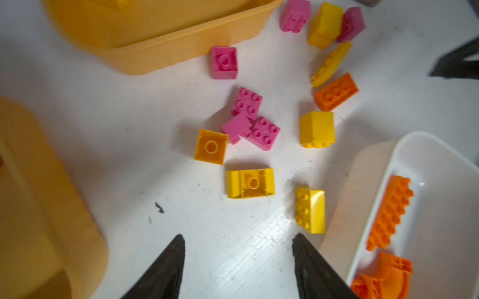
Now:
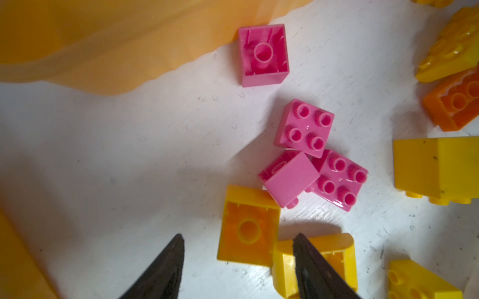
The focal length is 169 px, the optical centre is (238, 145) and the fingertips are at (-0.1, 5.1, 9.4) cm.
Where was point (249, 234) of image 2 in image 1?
[211, 149]
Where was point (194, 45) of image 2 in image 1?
[186, 52]
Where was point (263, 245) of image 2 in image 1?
[218, 154]
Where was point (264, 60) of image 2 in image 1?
[225, 64]
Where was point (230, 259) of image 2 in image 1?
[201, 159]
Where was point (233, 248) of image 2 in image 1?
[203, 155]
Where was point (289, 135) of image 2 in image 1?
[236, 105]
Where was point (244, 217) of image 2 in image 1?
[209, 139]
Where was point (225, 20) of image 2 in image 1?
[203, 41]
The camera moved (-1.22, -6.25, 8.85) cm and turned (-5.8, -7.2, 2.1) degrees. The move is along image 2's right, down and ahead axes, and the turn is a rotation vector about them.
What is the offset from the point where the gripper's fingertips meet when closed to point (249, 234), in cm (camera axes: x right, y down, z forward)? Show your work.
Same point in image 1: (211, 149)
Lens distortion: small
Corrected for the turn = (211, 149) rotated by (5.8, 7.2, -2.1) degrees = (232, 132)
Disparity in y = 132 - 234 = -102 px
Pixels from centre = 132 - 145 = -13 px
Depth = (focal length · move down - pixels from centre · move ahead) / disparity = (169 · (-6.25) - (-13) · 8.85) / (-102) = (-1056.25 - (-115.05)) / (-102) = -941.2 / (-102) = 9.2 cm
Right of the camera ≈ 0.6 cm
Down from the camera ≈ 4.6 cm
Offset = (right, down, depth) - fingertips = (0.6, 4.6, 9.2) - (-0.1, 5.1, 9.4) = (0.7, -0.5, -0.2) cm
Between the fingers? yes
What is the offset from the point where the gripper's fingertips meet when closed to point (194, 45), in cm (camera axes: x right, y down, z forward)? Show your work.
Same point in image 1: (186, 52)
Lens distortion: small, but non-square pixels can throw off triangulation
Depth by eye ≈ 10.7 cm
Right of the camera ≈ -2.8 cm
Down from the camera ≈ -6.0 cm
Offset = (right, down, depth) - fingertips = (-2.8, -6.0, 10.7) - (-0.1, 5.1, 9.4) = (-2.7, -11.1, 1.3) cm
Between the fingers? no
